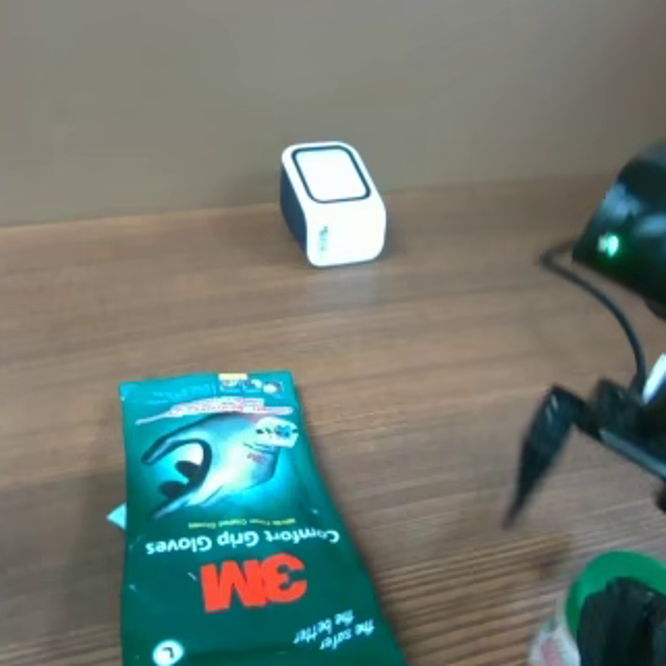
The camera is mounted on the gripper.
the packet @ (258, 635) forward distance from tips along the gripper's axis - 17.5 centimetres
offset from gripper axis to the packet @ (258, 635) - 0.9 centimetres left, 19.3 centimetres down
